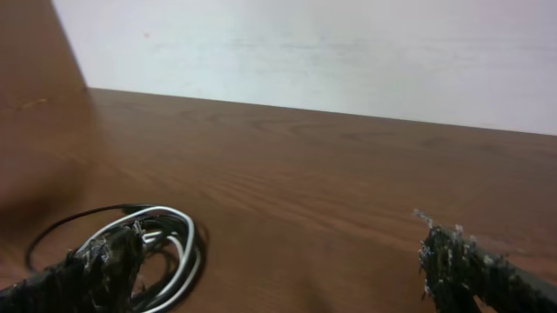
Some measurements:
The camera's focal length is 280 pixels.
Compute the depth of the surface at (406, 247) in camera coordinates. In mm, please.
302 millimetres
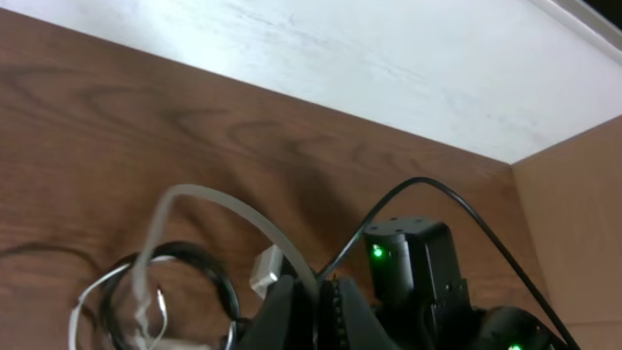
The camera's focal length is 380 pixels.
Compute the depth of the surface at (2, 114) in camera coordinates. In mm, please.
442 millimetres
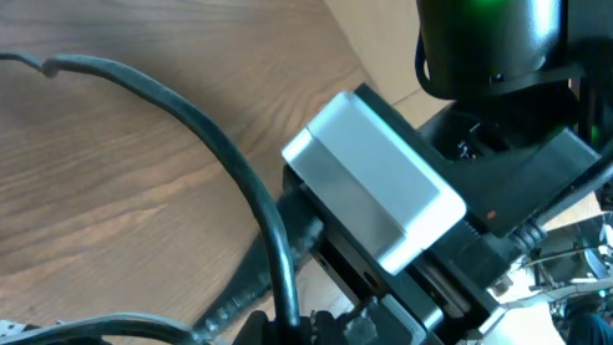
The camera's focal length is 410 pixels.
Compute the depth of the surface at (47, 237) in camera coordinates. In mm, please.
340 millimetres
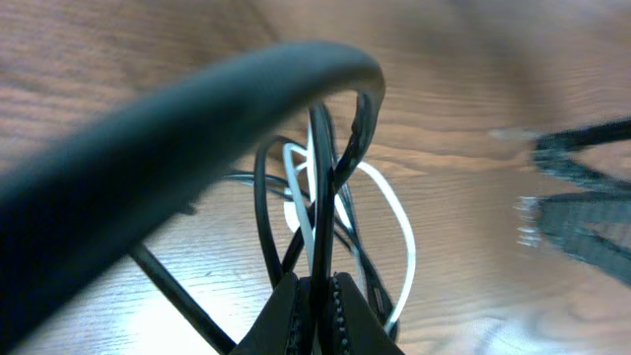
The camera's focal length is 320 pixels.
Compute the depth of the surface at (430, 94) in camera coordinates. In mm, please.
343 millimetres
